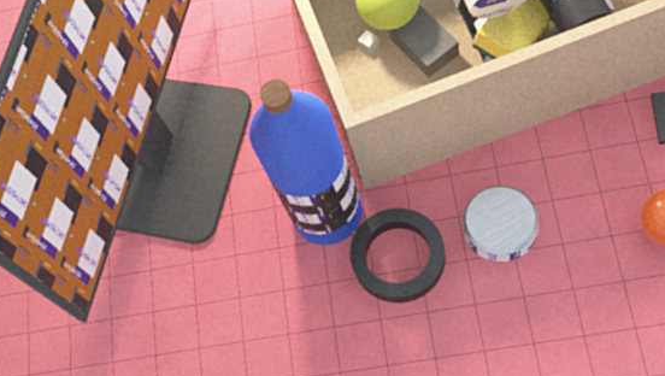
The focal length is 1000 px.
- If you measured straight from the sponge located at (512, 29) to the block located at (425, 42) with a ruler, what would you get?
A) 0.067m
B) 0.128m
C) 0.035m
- B)
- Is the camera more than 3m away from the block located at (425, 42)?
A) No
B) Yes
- A)
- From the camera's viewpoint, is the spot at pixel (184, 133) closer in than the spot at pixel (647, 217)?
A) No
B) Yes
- A)
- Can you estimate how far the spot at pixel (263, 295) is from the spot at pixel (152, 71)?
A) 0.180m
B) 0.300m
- B)
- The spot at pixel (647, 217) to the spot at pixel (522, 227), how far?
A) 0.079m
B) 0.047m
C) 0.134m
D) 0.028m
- C)
